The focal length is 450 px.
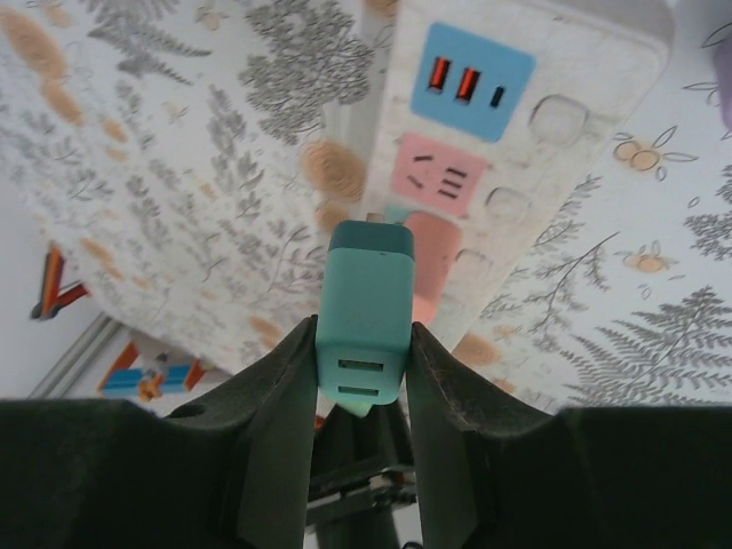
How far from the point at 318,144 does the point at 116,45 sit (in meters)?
0.119

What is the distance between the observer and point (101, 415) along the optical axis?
0.035 metres

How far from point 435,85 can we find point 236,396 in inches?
4.66

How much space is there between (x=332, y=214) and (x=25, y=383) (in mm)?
610

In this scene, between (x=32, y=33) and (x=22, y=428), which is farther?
(x=32, y=33)

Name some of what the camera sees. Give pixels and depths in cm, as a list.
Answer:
- teal plug (364, 309): 12.7 cm

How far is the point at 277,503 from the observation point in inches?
3.32

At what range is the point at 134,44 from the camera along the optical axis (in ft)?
0.751

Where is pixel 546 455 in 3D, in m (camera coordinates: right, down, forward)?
(0.017, 0.017, 0.042)

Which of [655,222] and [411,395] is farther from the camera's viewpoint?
[655,222]

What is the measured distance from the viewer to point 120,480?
0.038 metres

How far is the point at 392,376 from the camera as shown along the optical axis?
132mm

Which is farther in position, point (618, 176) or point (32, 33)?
point (32, 33)

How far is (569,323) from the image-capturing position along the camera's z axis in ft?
0.889

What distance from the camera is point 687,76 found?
147mm

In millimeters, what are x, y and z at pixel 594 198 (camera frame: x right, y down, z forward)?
(99, -33, 196)

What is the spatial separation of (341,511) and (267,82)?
262mm

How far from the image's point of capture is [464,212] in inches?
7.50
